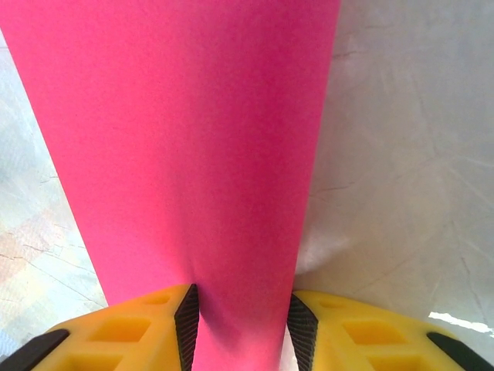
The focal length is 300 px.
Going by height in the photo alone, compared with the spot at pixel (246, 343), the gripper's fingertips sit higher.
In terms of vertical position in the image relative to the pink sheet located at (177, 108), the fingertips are further down.
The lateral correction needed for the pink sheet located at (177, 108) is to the left.
